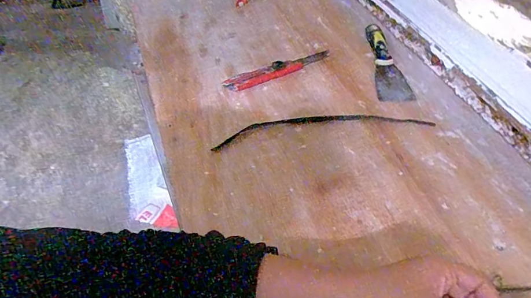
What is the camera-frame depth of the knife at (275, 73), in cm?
63.0
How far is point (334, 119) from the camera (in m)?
0.548
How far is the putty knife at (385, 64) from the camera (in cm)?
64.1
